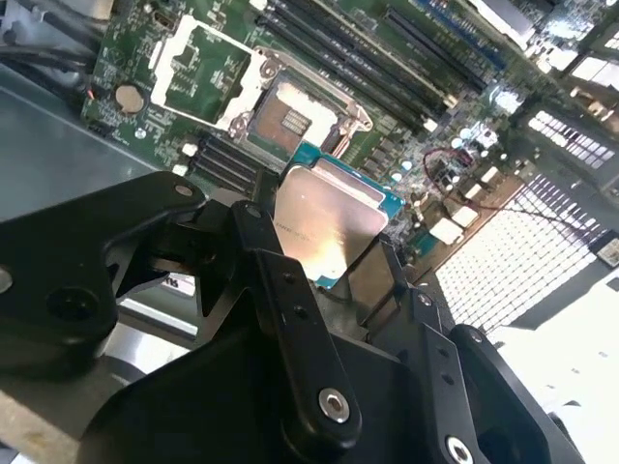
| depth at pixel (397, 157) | 30.8 cm |
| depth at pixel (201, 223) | 10.5 cm |
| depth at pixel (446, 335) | 11.3 cm |
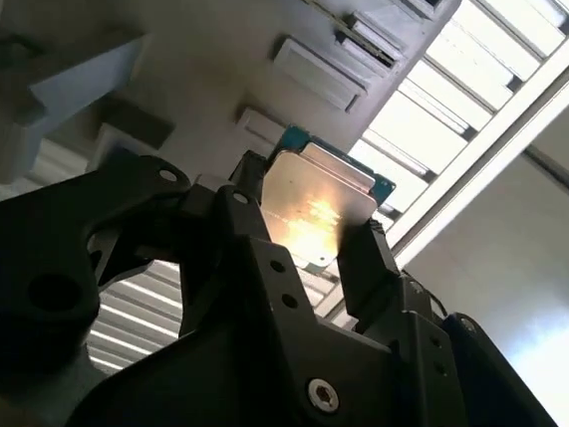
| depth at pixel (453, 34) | 23.4 cm |
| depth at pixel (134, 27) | 23.1 cm |
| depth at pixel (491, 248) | 128.9 cm |
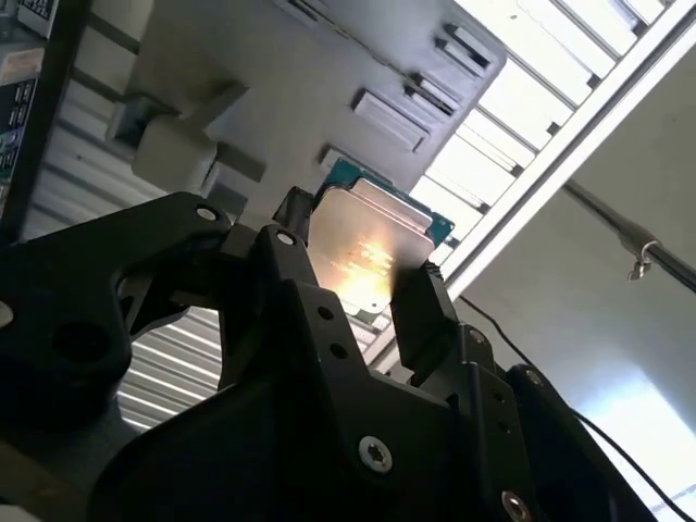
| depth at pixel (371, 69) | 29.9 cm |
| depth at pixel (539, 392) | 10.5 cm |
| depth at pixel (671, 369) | 157.5 cm |
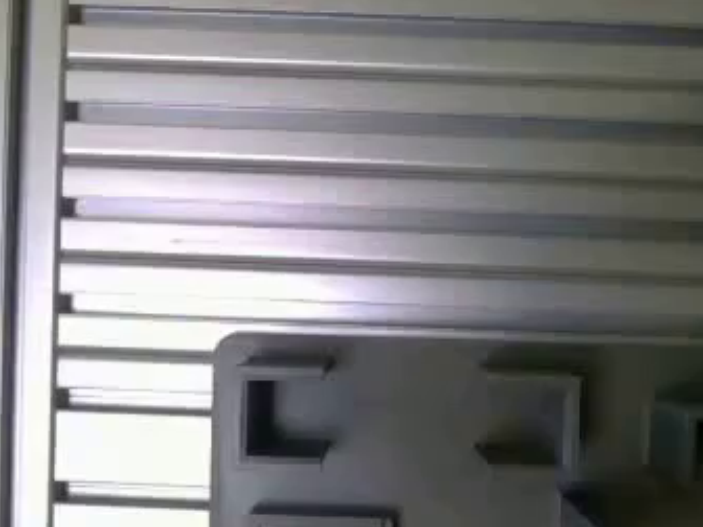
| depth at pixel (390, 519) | 33.2 cm |
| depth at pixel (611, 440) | 33.4 cm |
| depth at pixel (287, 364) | 30.9 cm |
